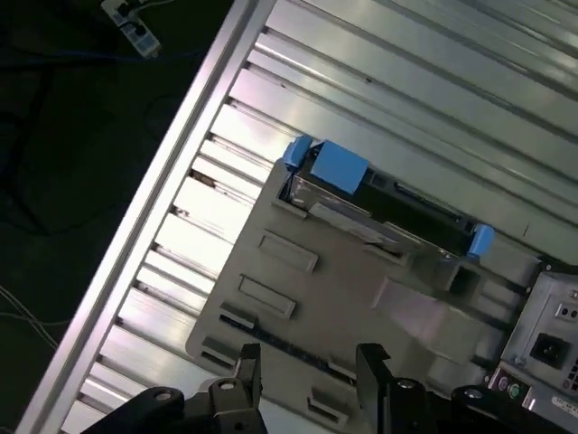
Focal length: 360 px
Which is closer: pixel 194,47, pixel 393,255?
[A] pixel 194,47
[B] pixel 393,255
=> [B] pixel 393,255
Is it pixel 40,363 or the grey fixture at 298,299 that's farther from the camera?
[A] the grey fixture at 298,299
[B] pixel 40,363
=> [B] pixel 40,363
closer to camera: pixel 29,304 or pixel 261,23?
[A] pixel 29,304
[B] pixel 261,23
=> [B] pixel 261,23
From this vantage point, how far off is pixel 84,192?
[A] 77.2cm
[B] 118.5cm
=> [B] 118.5cm
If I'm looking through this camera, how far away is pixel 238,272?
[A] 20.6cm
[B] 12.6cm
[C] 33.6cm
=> [C] 33.6cm
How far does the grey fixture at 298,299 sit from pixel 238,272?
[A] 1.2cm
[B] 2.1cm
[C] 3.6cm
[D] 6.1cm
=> [D] 6.1cm
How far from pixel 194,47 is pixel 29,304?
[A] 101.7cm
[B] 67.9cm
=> [A] 101.7cm
